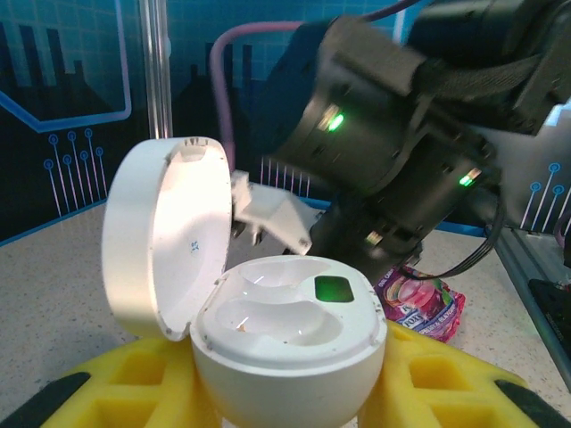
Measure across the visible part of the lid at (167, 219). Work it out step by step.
Physical size ≈ 3.6 cm
Edges: (159, 335), (173, 138)
Size in the image = √((173 − 159)² + (335 − 138)²) = 197 px
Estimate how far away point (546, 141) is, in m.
0.602
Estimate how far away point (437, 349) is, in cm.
7.0
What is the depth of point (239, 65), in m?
0.725
